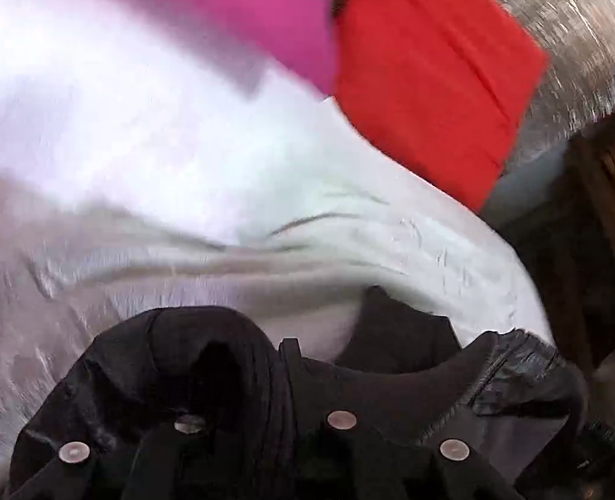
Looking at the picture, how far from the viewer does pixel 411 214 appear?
1.425 feet

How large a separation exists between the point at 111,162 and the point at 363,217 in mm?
239

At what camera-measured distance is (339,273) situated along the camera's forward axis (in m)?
0.301

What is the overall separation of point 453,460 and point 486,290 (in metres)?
0.502

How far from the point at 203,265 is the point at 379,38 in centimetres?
39.6

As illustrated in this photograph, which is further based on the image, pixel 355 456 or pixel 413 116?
pixel 413 116

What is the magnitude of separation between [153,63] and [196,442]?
0.707 feet

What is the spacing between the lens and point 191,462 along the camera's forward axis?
2.72 inches

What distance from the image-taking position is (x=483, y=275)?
1.709ft

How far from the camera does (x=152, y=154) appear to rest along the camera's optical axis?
209mm

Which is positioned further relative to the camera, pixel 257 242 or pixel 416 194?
pixel 416 194

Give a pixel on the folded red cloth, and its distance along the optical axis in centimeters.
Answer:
(430, 54), 47.0 centimeters

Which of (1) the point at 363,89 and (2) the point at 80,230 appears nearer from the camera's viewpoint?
(2) the point at 80,230

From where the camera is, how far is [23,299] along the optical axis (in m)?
0.153

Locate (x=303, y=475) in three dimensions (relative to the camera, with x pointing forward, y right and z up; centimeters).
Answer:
(6.9, 0.1, -4.8)

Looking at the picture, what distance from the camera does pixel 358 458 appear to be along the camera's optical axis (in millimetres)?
66

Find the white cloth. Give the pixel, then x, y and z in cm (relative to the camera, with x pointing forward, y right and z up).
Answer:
(16, 144), at (16.4, -17.3, 6.6)

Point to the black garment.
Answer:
[496, 385]

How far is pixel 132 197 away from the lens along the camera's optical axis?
21.1cm

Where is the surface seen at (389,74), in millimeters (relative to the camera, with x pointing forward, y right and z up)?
(451, 117, 236)
